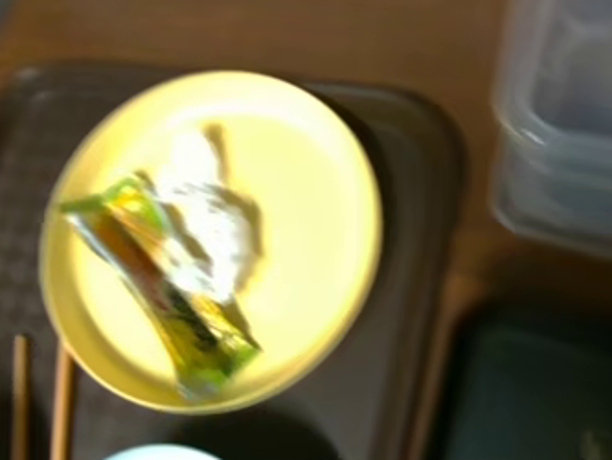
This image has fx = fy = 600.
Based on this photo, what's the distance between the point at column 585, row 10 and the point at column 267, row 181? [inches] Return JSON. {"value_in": 7.4}
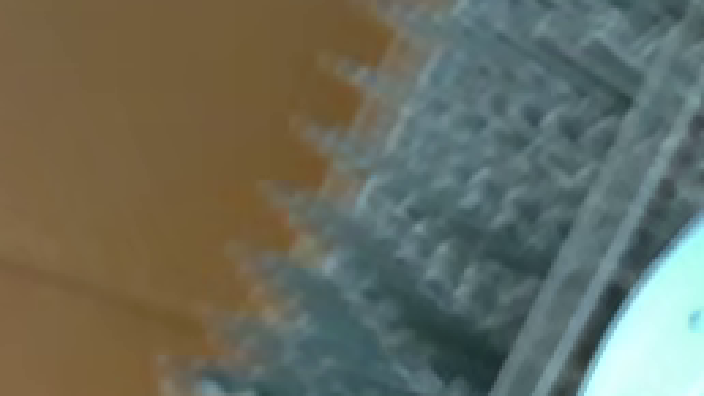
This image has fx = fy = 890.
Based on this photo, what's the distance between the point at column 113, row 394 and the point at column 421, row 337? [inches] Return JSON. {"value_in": 16.0}
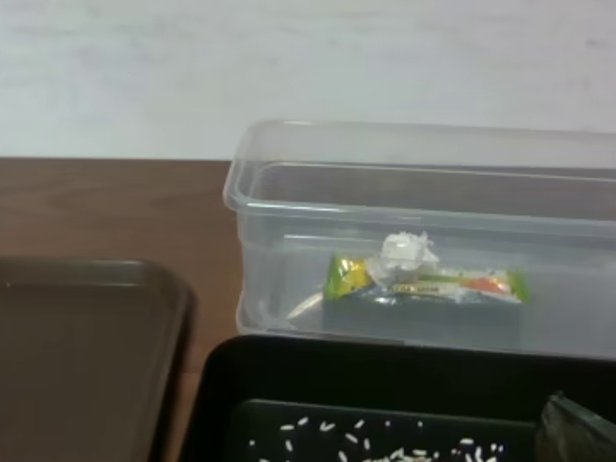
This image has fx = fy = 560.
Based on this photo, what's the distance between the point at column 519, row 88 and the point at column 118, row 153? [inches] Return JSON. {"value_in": 17.0}
